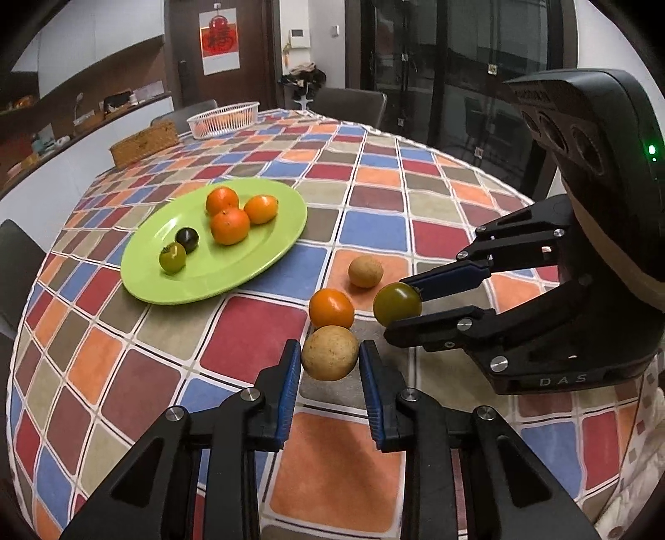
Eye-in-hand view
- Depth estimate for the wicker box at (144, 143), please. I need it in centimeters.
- Close to 59.8 cm.
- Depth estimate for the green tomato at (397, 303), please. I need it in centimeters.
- Close to 14.1 cm.
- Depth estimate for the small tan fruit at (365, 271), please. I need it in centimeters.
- Close to 19.6 cm.
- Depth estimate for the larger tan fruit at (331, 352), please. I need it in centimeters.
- Close to 11.6 cm.
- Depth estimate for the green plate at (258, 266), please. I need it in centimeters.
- Close to 20.1 cm.
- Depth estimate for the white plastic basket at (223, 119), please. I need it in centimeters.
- Close to 65.5 cm.
